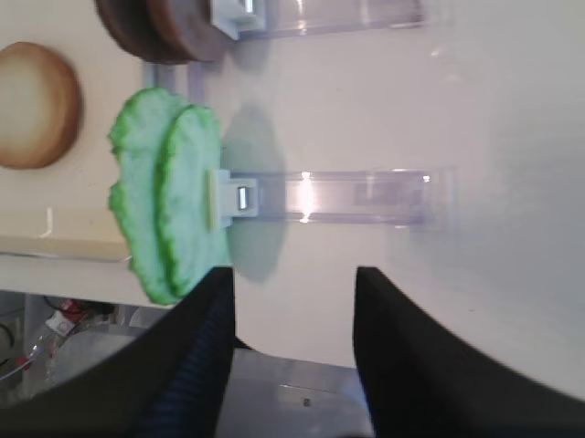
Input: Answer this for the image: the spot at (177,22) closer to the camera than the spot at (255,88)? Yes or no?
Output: Yes
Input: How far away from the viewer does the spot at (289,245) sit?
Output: 11.9 inches
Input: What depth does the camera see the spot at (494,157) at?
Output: 10.5 inches
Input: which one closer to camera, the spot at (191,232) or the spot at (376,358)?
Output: The spot at (376,358)
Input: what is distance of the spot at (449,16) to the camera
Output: 10.6 inches
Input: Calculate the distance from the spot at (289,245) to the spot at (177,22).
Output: 6.0 inches
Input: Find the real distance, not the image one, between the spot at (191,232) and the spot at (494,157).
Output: 7.1 inches
